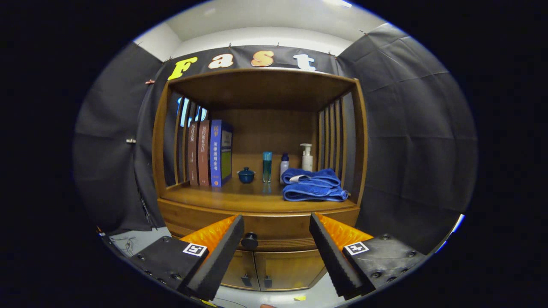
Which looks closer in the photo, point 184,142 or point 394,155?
point 184,142

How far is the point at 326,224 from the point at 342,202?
25.8 cm

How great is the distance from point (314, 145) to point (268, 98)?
32.2 centimetres

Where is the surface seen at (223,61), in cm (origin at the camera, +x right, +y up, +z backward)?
(-50.5, 104.2, -90.3)

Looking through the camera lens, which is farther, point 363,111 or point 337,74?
point 337,74

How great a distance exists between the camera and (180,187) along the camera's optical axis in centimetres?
37.9

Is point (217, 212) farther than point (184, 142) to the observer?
No

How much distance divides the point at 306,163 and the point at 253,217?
0.34m

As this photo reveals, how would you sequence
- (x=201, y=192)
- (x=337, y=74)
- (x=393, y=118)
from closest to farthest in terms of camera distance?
(x=201, y=192) → (x=393, y=118) → (x=337, y=74)

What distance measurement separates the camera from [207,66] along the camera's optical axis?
2.899 feet

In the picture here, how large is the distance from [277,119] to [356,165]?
1.433ft

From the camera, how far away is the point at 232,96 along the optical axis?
1.455 feet

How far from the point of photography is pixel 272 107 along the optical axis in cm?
59.5

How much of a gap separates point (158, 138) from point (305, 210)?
1.428 ft

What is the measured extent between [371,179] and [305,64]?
1.26 m

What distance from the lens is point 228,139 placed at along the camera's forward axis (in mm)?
553

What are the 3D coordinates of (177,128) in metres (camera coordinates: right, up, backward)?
(-0.327, 0.117, -0.363)

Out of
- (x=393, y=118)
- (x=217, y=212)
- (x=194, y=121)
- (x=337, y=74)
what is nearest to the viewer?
(x=217, y=212)

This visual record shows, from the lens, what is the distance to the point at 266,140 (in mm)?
631

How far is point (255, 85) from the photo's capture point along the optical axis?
14.16 inches

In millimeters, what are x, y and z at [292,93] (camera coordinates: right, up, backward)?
(49, 253, -415)

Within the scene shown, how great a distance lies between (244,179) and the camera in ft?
1.72

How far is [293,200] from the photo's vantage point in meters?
0.36
